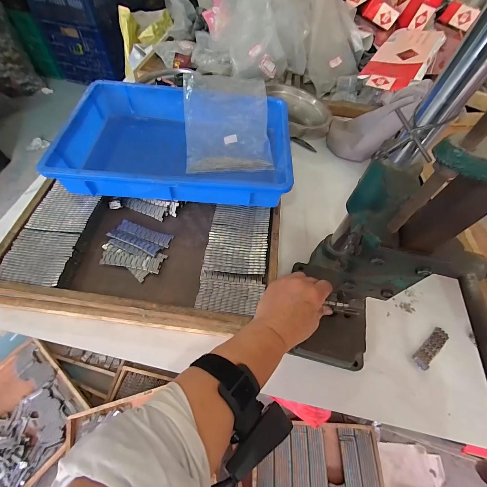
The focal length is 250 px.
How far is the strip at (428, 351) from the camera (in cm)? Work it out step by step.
Edges: (444, 330), (417, 366)
Actual size ≈ 6.7 cm
Size in the image = sqrt((444 - 417)^2 + (366 - 330)^2) = 45 px
Depth = focal length * actual size / size in the image = 250 * 6.7 / 45 = 37.2 cm
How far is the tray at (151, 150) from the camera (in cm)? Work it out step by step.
Edges: (39, 160), (294, 177)
Actual size ≈ 46.7 cm
Size in the image = sqrt((294 - 39)^2 + (177 - 160)^2) = 256 px
Depth = focal length * actual size / size in the image = 250 * 46.7 / 256 = 45.6 cm
